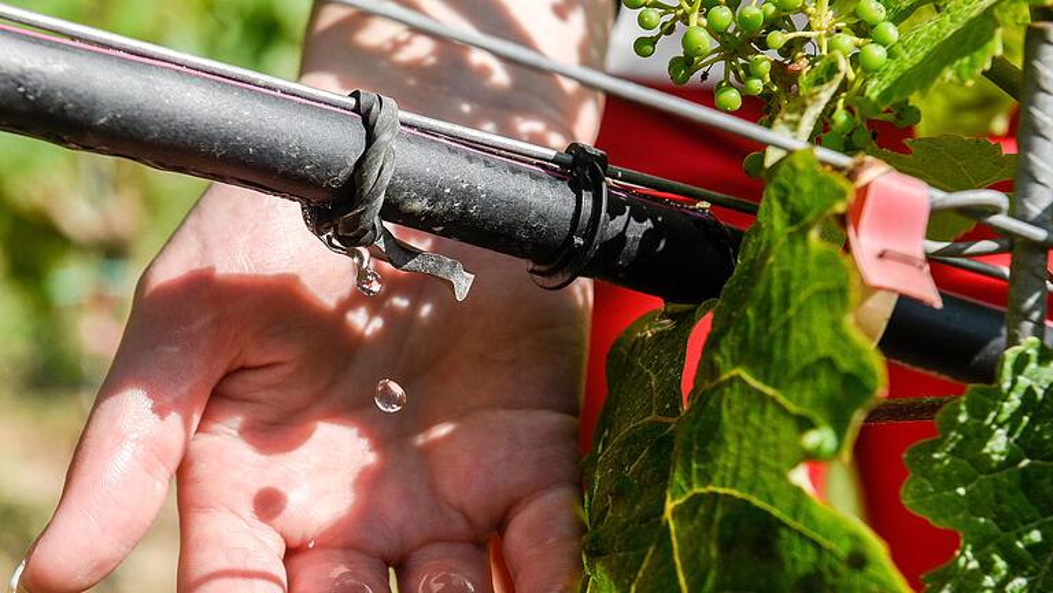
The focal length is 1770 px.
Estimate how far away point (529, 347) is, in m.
0.49
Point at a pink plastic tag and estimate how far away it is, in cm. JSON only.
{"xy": [893, 236], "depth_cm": 31.7}
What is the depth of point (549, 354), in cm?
48.8
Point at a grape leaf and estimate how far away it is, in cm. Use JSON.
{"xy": [952, 172], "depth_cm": 40.2}
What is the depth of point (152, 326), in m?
0.45
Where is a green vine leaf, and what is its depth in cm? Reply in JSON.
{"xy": [741, 424], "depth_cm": 31.6}
